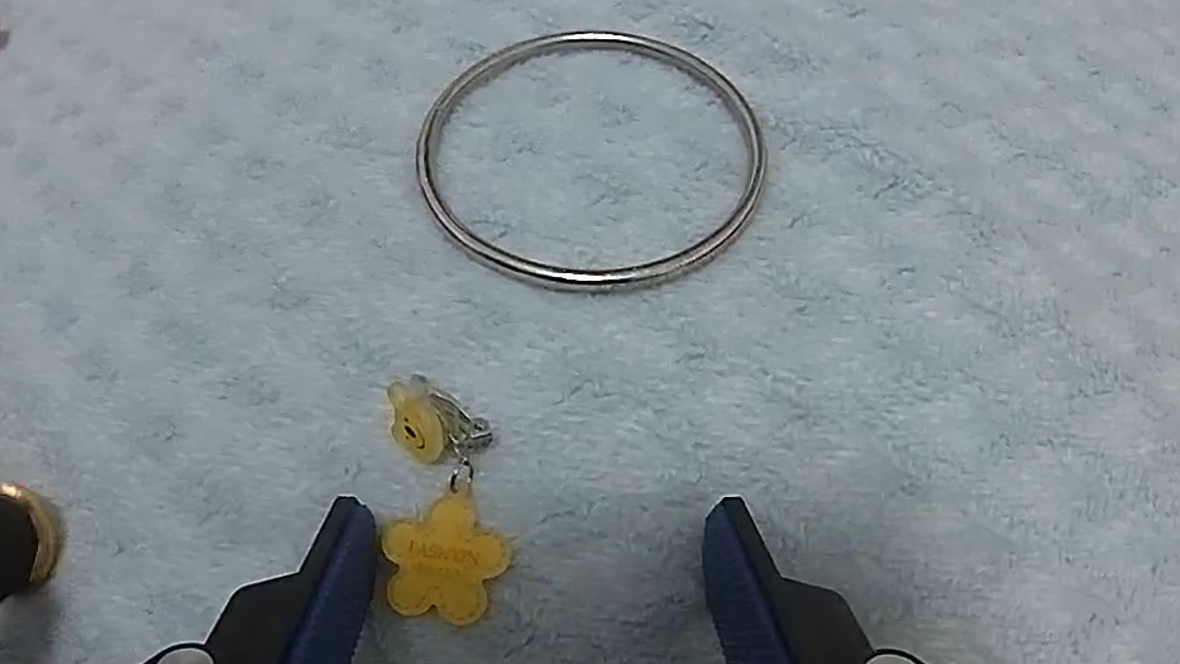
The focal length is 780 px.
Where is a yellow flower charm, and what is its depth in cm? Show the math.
Position in the image: (444, 554)
Edges: (389, 605), (488, 530)
Span in pixels = √((488 - 389)² + (605 - 530)²) = 124 px
Real span ≈ 1.9 cm
Distance from the camera = focal length × real span / span in pixels = 780 × 1.9 / 124 = 12.0 cm
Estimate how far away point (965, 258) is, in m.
0.137
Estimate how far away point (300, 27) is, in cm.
18.7
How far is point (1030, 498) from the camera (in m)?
0.112
